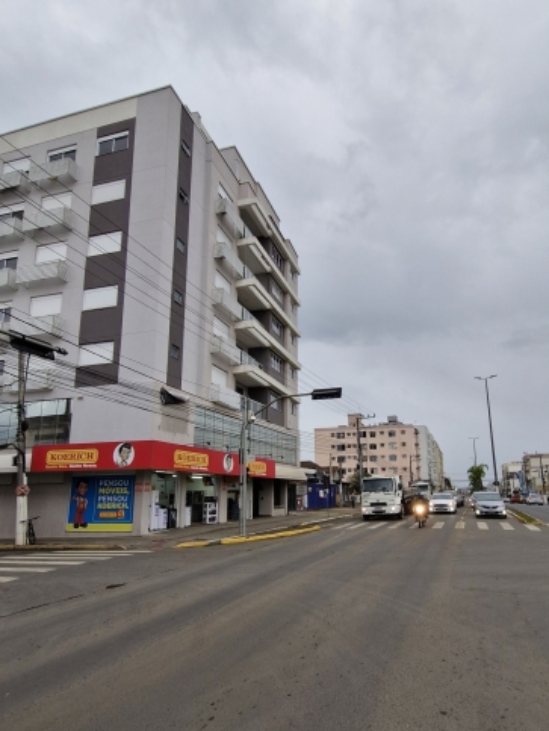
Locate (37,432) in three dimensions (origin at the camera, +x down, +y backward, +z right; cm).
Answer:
(361, -2558, -1242)

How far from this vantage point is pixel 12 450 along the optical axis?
2548 centimetres

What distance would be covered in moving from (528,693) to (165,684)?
350 centimetres

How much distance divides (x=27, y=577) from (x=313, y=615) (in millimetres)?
7988

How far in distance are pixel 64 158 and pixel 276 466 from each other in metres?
23.2

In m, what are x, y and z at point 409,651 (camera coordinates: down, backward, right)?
(3.32, -5.20, 1.56)

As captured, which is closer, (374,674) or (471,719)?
(471,719)

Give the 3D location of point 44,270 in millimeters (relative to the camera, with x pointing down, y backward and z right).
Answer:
(-5072, -27481, -12536)

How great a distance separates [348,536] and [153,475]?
10.3m

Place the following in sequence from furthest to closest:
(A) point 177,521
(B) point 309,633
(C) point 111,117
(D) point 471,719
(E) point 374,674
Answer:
(C) point 111,117 > (A) point 177,521 > (B) point 309,633 > (E) point 374,674 > (D) point 471,719

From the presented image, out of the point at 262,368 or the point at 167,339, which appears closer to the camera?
the point at 167,339

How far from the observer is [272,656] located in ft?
17.3

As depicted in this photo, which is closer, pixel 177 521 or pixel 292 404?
pixel 177 521

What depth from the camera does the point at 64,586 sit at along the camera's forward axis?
10.1 m

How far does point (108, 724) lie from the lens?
391 cm

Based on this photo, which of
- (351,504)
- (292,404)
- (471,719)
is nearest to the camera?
(471,719)

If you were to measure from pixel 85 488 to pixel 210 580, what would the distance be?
1589 centimetres

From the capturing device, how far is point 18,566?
13208 mm

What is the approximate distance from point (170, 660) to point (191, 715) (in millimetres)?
1456

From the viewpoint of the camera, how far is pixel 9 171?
30.9 metres

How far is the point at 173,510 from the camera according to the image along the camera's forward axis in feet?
81.0

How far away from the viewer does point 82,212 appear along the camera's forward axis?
93.3ft

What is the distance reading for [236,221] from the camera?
34594mm
